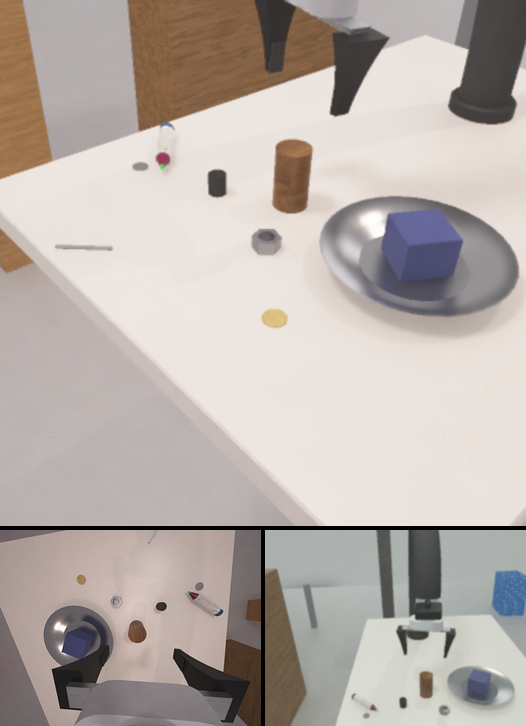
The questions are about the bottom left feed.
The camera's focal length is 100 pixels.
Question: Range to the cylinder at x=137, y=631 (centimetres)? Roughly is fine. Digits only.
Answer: 21

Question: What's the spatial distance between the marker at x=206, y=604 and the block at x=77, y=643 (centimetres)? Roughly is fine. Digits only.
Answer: 32

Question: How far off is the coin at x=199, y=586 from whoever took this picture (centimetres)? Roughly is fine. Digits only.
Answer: 25

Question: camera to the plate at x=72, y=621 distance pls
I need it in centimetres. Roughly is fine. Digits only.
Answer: 27

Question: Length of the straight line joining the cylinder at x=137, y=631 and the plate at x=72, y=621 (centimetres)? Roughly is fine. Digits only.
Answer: 18

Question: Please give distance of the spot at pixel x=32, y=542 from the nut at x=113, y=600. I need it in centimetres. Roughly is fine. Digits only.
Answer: 23

